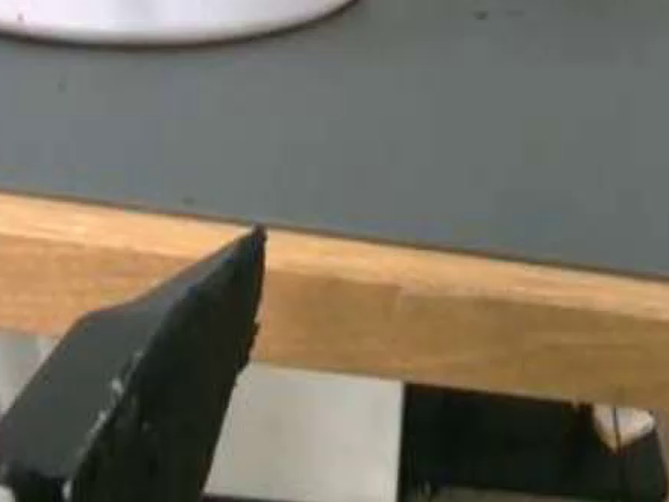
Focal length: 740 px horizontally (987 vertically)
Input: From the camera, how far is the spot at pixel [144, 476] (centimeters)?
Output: 9.7 centimeters
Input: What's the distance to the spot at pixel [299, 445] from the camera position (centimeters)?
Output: 112.2 centimeters
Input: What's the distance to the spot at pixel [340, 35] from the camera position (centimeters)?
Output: 31.5 centimeters
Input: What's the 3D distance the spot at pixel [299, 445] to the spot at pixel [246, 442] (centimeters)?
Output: 7.8 centimeters
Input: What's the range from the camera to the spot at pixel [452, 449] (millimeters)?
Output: 1223 millimeters
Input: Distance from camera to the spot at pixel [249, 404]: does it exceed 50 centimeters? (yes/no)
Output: yes
